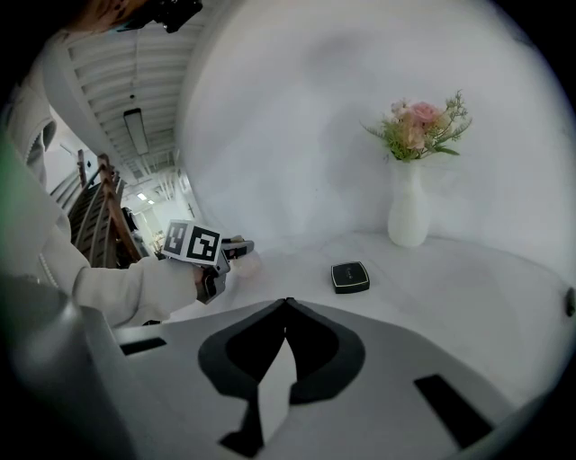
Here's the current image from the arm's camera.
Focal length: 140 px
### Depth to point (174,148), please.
~204.2 cm

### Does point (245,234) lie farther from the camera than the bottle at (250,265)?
yes

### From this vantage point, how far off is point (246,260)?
~32.6 cm

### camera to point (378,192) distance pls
~32.7 cm

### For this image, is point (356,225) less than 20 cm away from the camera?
no

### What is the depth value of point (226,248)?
~25.3 cm

